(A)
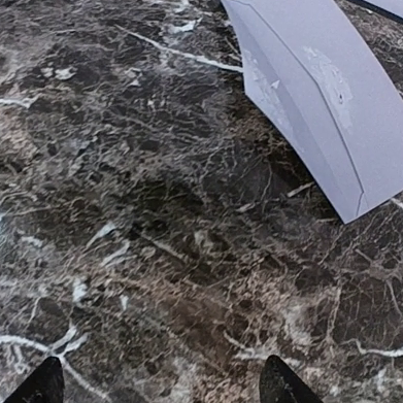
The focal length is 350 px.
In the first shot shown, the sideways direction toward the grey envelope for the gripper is right.
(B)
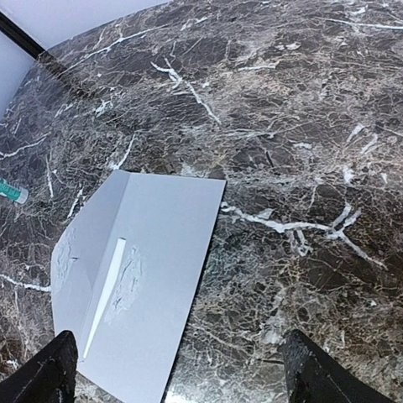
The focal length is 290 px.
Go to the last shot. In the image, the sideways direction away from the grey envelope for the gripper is right.
